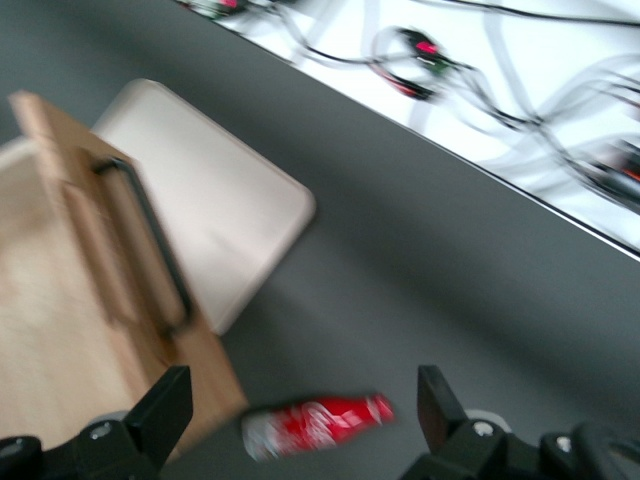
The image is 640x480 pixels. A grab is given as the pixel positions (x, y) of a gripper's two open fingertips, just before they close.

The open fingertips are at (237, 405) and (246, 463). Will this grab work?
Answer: No

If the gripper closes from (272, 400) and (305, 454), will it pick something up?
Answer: Yes

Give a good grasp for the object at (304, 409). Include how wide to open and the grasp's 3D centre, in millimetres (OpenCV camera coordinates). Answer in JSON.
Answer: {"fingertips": [[313, 393], [325, 445]], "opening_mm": 69, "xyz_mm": [-7, 241, 518]}

